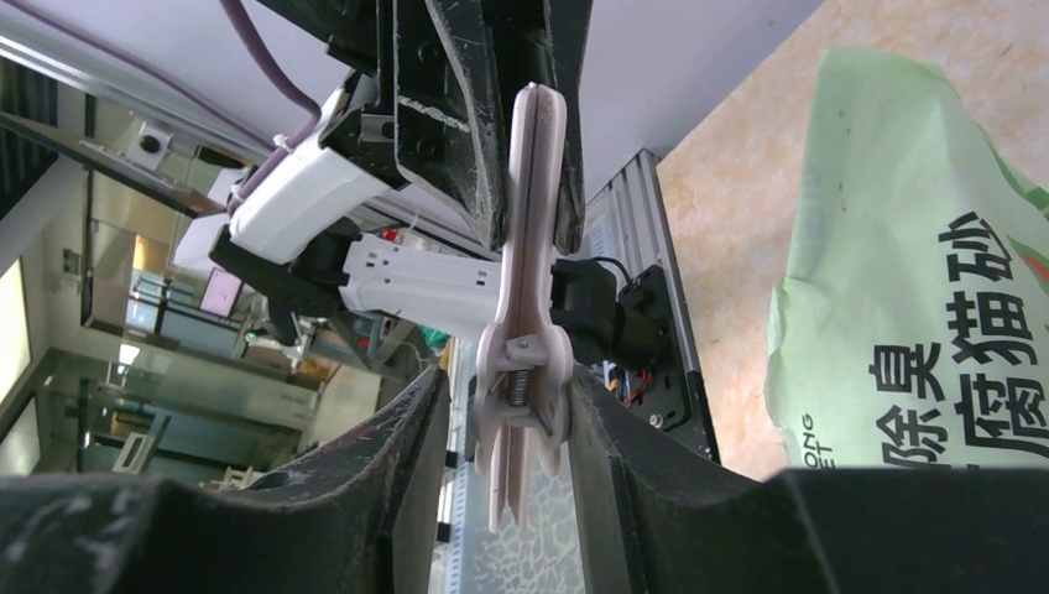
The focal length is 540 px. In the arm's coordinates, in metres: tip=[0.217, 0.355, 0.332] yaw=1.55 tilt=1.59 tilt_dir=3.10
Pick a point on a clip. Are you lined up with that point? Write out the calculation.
Clip: pixel (526, 248)
Where the gripper would land if it went straight down: (1000, 563)
Error right in the image ≈ 0.033 m, after correcting for the viewing angle (in raw pixels, the point is left of the landing spot)
Error up in the image ≈ 0.012 m
Image right, in the arm's axes = (cos(yaw), sin(yaw)) = (cos(1.55), sin(1.55)) = (0.021, 1.000)
Image up, in the arm's axes = (-sin(yaw), cos(yaw)) = (-1.000, 0.021)
Move = error right × image right + error up × image up = 0.033 × (0.021, 1.000) + 0.012 × (-1.000, 0.021) = (-0.011, 0.033) m
Target = tip + move = (0.217, 0.355) + (-0.011, 0.033) = (0.206, 0.388) m
Length of the move = √((-0.011)² + 0.033²) = 0.035 m
Lined up (within 0.02 m)? 0.035 ≥ 0.02, so no
